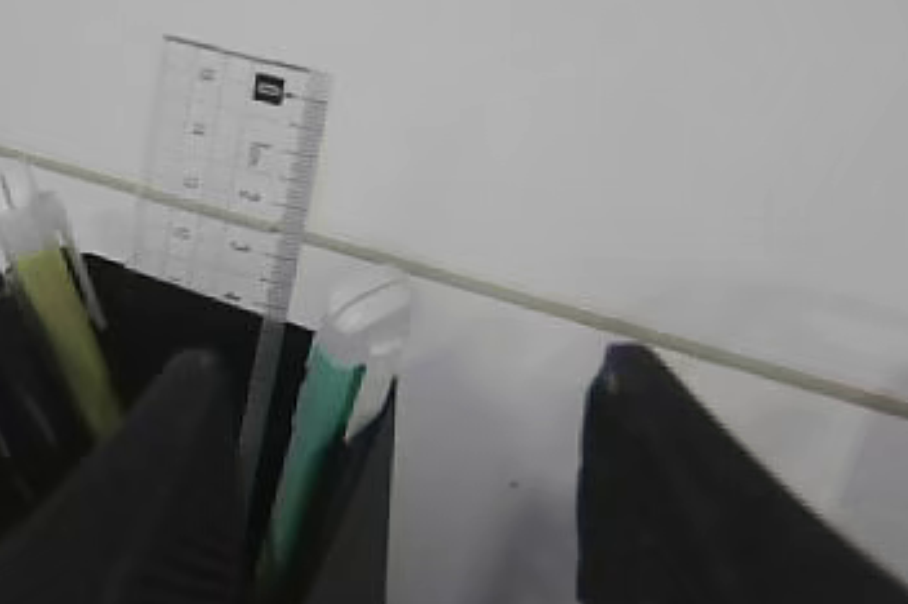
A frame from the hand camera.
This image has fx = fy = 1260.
Say how far the tool tip is from the ruler located at (236, 140). I need it in metres. Format: JSON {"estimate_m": 0.102}
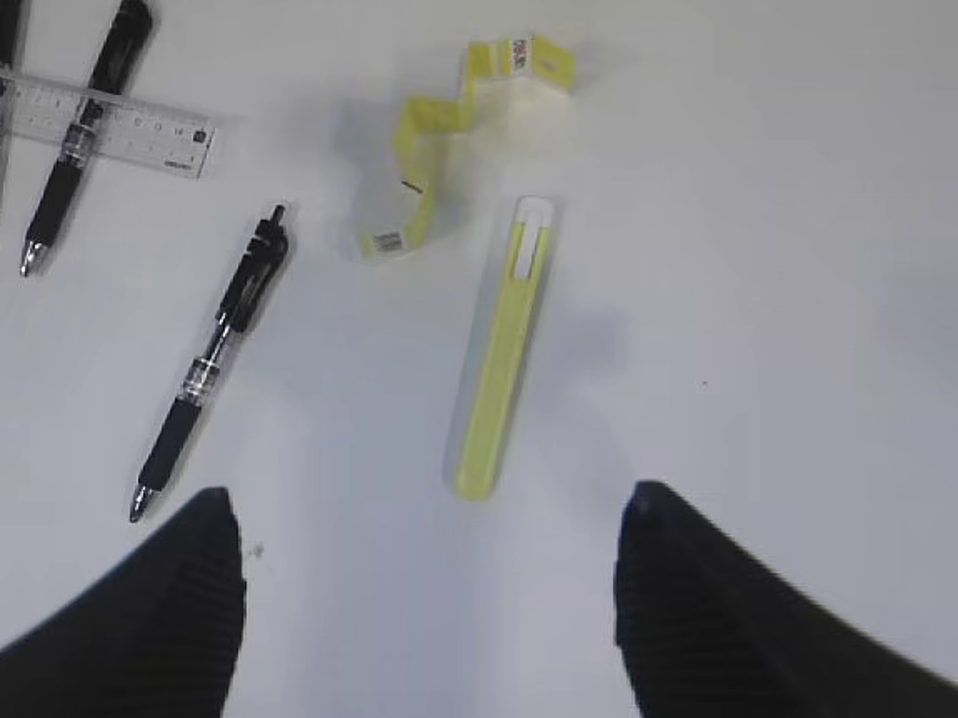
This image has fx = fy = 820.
Say how far the tool tip is from the yellow-green knife located at (530, 234). I need it in metres. Format: JSON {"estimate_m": 0.230}
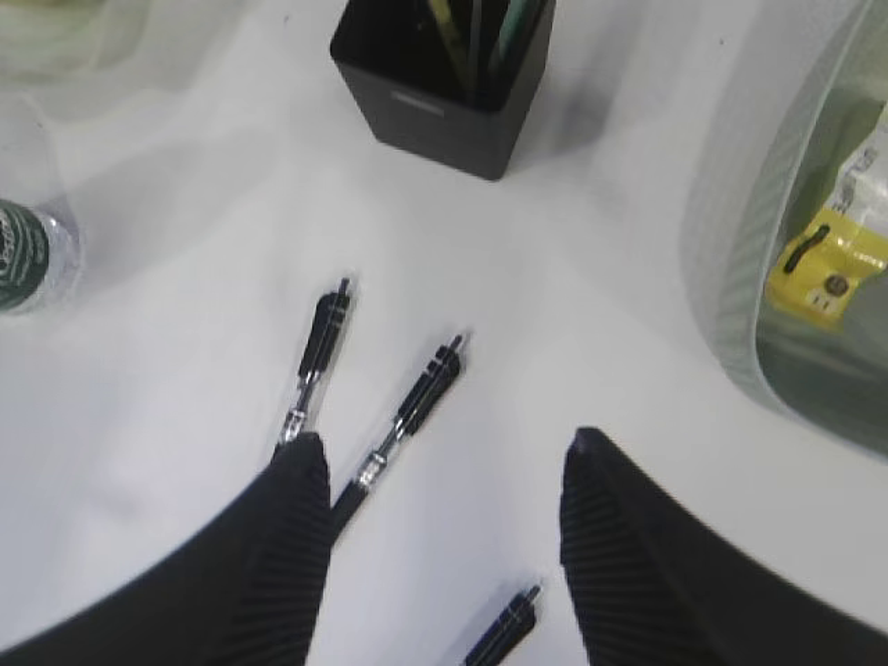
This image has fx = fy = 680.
Say how far the tool tip is from the black pen holder located at (386, 49). I need it in metres. Format: JSON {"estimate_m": 0.251}
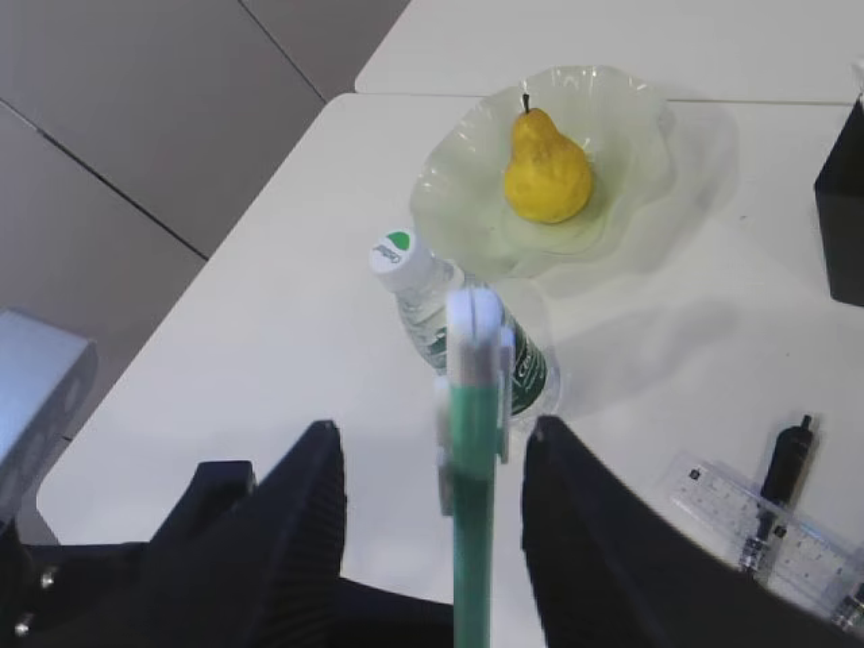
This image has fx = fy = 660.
Say how far the tool tip is from the pear located at (547, 176). I need it in metres. Format: JSON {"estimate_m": 0.415}
